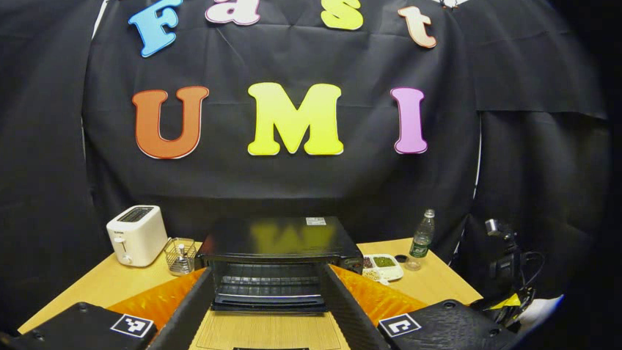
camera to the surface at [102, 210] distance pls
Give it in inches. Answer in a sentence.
The distance from the camera to the surface at [102, 210] is 25.7 in.
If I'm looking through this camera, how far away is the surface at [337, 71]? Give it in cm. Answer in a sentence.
Measured from the camera, the surface at [337, 71] is 78.3 cm away.
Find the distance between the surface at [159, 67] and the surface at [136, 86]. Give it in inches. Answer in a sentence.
A straight line from the surface at [159, 67] to the surface at [136, 86] would be 4.9 in long.
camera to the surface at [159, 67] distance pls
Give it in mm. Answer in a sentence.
Looking through the camera, the surface at [159, 67] is about 639 mm away.
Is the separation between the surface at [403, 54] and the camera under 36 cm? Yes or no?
no
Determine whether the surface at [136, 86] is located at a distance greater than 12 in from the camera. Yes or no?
yes
